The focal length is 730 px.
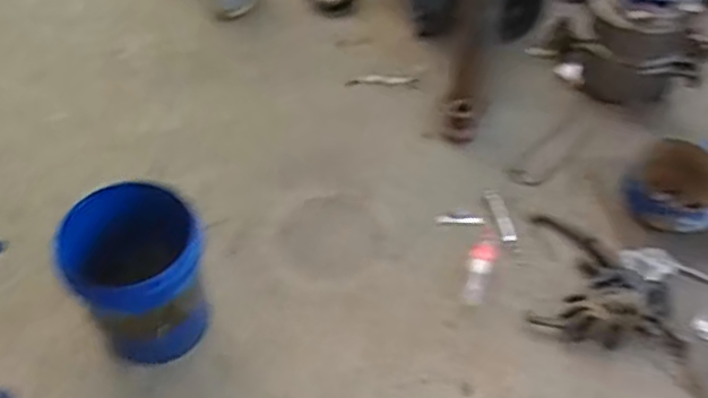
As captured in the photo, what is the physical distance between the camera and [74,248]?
1.575m

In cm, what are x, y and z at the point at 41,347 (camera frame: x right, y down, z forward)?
(-69.2, 32.9, 160.5)

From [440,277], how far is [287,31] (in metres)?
1.132

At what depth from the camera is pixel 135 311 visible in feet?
4.922

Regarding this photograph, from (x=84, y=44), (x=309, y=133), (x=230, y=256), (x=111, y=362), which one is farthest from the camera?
(x=84, y=44)

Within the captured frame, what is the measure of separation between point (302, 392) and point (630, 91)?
1.291 meters

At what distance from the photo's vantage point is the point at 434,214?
1907mm

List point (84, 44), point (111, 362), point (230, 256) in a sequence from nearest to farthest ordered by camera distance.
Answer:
point (111, 362) → point (230, 256) → point (84, 44)

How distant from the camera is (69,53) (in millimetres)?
2424

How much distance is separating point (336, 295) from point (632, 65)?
1085mm

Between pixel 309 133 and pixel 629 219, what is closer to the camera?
pixel 629 219

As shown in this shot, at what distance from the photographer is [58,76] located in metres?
2.369

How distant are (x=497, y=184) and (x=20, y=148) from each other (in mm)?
1383

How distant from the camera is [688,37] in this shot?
6.869 ft

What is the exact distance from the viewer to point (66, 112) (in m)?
2.228

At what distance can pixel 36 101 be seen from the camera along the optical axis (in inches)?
90.39

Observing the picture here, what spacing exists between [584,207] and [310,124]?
31.58 inches

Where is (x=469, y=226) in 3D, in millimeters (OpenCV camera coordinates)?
(298, 71, 1866)

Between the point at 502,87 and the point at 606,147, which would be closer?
the point at 606,147

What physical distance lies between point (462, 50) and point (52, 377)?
1311 mm

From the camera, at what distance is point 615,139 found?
202.1cm

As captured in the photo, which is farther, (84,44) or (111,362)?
(84,44)

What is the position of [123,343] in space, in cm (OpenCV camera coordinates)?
(-49.3, 30.9, 155.4)
